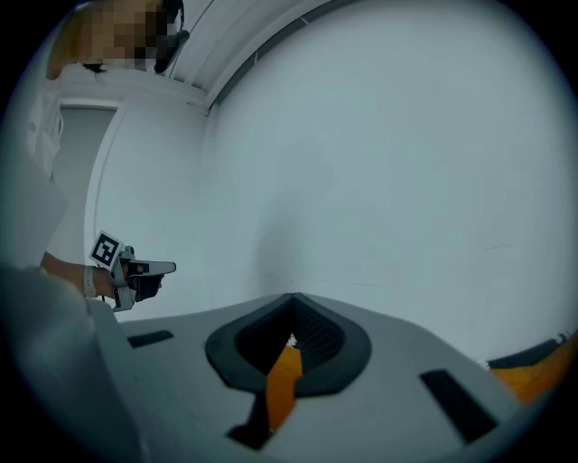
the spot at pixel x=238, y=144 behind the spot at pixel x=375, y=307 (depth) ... 489 mm
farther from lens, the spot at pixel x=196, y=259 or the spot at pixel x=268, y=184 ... the spot at pixel x=196, y=259
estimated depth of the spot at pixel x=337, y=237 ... 425 mm
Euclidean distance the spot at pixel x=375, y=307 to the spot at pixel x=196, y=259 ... 1334 mm
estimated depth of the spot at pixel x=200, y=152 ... 1209 mm
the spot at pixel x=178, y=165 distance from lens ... 1026 mm
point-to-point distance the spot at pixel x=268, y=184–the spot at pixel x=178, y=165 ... 1147 mm
